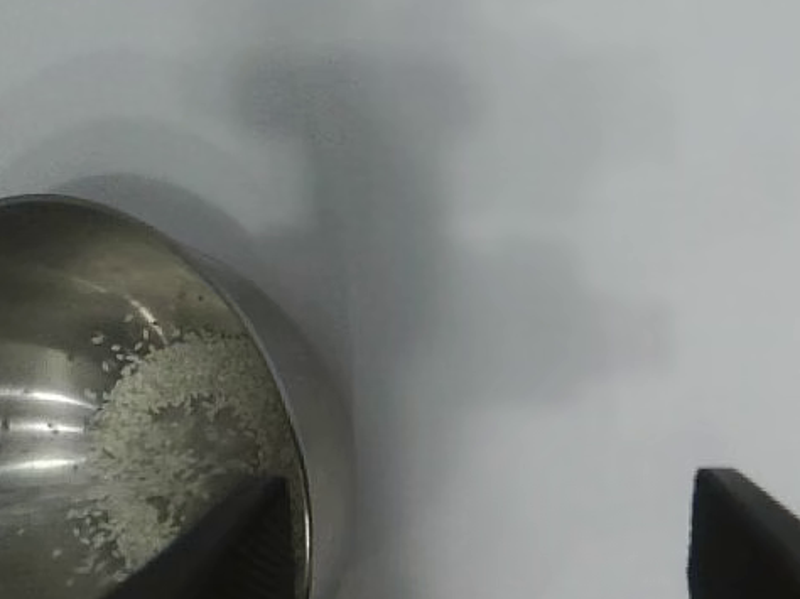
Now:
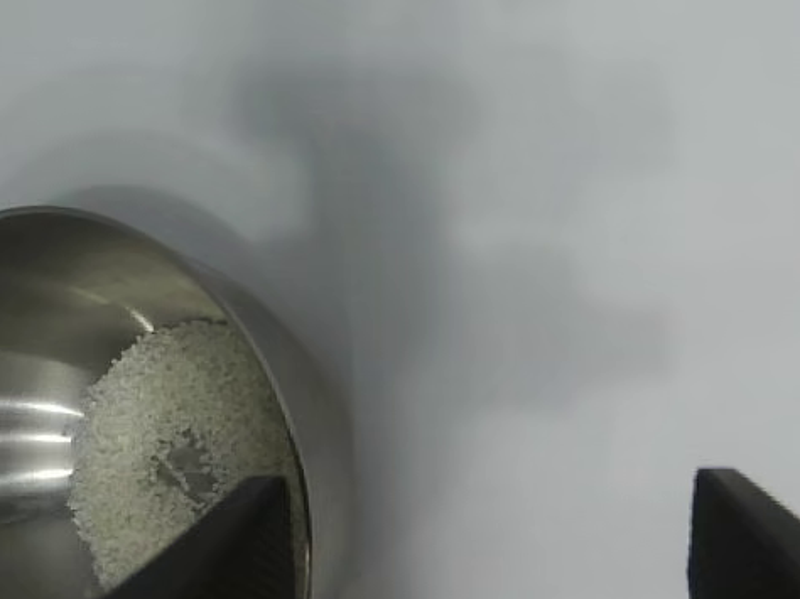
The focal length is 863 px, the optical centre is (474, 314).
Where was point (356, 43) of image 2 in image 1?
[359, 31]
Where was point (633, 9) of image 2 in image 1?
out of view
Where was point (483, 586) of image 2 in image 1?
[485, 578]
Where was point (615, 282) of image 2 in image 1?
[618, 274]
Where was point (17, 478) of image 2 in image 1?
[18, 468]
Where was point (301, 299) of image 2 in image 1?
[303, 290]
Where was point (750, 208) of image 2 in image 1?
[755, 199]
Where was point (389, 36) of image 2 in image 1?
[391, 25]
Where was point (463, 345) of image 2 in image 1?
[465, 336]
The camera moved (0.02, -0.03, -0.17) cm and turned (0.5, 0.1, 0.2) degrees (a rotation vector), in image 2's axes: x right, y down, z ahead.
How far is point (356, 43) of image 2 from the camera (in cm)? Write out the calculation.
Match in image 1: (359, 31)
Lens distortion: small
With the camera's turn undone = (359, 31) rotated by (-0.5, -0.1, -0.2) degrees = (357, 40)
Shift in y = 40 - 43 = -3 px, too small to triangulate
Depth ≈ 33.1 cm
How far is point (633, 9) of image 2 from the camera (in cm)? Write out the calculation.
Match in image 1: out of view, so can't triangulate
Depth ≈ 29.9 cm
